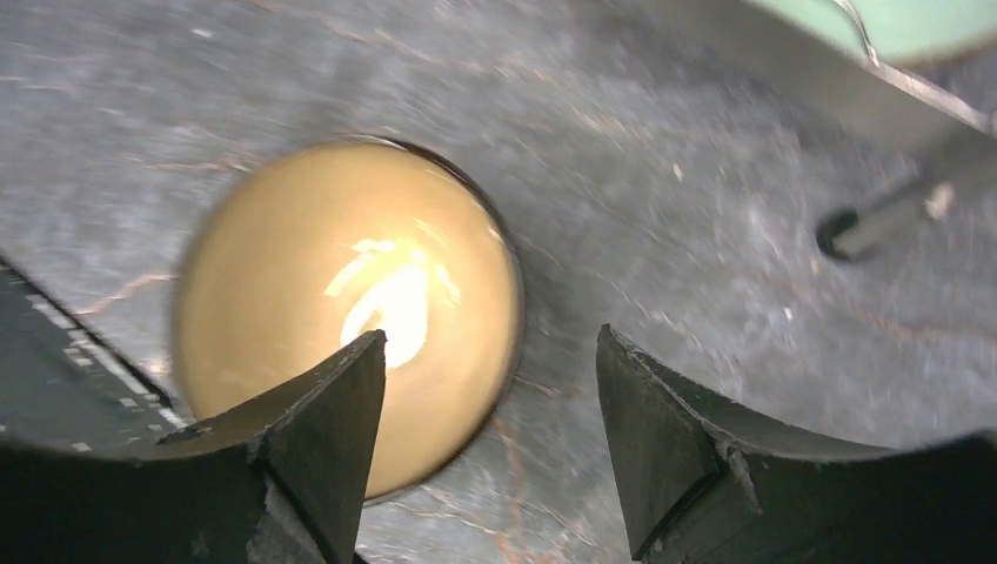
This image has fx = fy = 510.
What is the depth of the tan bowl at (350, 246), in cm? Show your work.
Actual span ≈ 12.3 cm
Edge pixels: (203, 232), (509, 378)
Span in pixels = √((509 − 203)² + (378 − 232)²) = 339 px
Depth = focal length × actual span / span in pixels = 510 × 12.3 / 339 = 18.5 cm
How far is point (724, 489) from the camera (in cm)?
6.6
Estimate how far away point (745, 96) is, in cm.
24.0
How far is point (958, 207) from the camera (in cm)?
22.0
